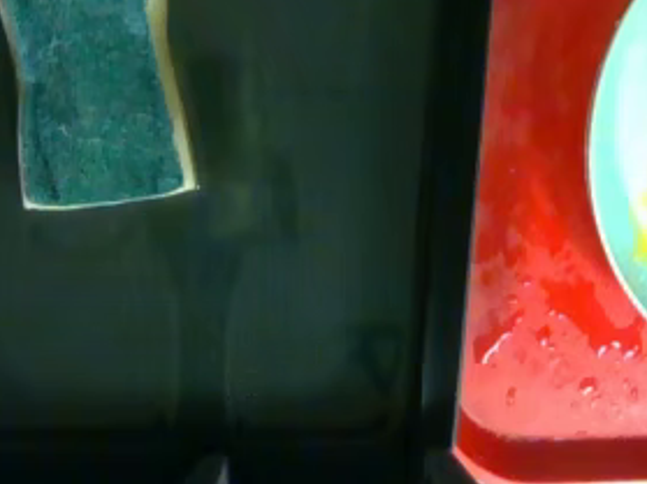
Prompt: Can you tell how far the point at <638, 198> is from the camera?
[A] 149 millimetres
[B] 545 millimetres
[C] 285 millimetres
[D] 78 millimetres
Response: C

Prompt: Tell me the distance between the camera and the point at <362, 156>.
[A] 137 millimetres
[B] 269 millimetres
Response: B

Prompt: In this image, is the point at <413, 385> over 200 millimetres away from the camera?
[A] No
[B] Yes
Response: B

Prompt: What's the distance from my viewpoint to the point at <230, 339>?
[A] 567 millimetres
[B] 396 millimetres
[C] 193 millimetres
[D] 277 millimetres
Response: D

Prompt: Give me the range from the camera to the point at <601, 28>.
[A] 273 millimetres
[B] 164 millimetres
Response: A

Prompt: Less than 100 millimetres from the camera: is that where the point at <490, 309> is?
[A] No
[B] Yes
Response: A

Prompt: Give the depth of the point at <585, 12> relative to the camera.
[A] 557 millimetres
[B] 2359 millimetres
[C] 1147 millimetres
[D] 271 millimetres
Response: D

